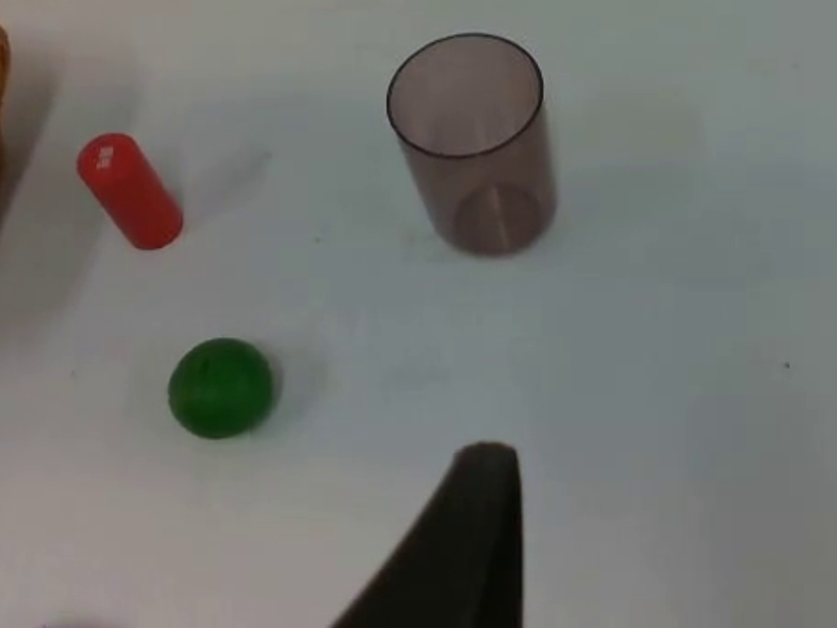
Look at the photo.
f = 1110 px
* **est. length of the cup @ column 467, row 115 (cm):** 10.8
